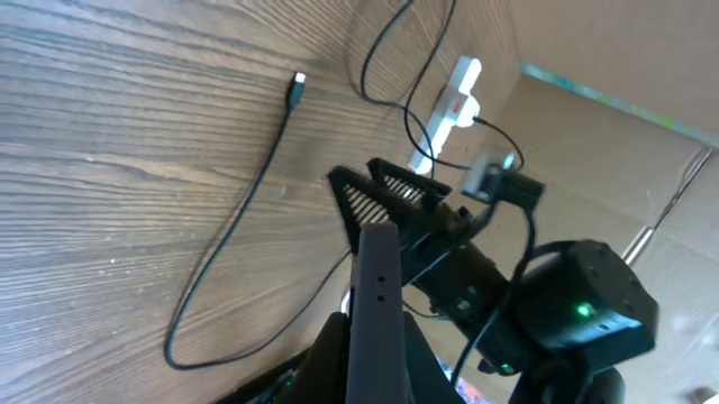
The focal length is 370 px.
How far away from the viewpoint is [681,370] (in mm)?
798

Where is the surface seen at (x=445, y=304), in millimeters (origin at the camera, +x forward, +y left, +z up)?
(285, -66, -80)

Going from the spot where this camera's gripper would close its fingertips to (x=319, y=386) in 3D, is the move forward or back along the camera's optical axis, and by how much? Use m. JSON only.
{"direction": "back", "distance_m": 0.037}

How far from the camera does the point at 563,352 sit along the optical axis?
0.253 m

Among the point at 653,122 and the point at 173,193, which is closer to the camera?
the point at 173,193

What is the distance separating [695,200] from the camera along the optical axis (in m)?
0.784

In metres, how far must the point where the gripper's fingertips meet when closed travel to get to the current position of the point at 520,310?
0.205

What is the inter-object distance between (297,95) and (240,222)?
138mm

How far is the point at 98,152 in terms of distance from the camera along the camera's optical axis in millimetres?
223

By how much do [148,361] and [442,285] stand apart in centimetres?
30.4

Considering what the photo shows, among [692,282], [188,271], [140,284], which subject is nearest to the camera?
[140,284]

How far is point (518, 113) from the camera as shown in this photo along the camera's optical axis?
3.127 ft

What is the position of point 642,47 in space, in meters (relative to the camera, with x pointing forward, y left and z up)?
(0.573, -0.446, 0.246)

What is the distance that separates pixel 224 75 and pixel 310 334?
21.79 inches

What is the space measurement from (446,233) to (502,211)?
775mm

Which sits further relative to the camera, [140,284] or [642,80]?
[642,80]

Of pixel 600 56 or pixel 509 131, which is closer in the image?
pixel 600 56

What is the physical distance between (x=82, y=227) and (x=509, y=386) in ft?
3.425

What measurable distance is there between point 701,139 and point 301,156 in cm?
89.6

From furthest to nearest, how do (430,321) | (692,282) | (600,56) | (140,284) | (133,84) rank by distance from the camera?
(430,321) → (692,282) → (600,56) → (140,284) → (133,84)

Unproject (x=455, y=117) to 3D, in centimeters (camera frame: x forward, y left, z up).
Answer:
(58.6, -15.2, 13.7)

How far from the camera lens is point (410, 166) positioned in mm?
648

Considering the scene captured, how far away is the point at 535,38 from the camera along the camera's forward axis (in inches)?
28.90

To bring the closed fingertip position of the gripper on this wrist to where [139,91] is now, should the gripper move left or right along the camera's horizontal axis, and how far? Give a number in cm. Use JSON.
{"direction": "left", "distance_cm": 13.6}

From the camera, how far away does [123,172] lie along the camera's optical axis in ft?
0.796

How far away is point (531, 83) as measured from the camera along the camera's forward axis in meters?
0.937

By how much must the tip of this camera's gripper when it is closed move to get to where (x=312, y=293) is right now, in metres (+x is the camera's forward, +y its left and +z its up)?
(0.510, 0.078, -0.117)
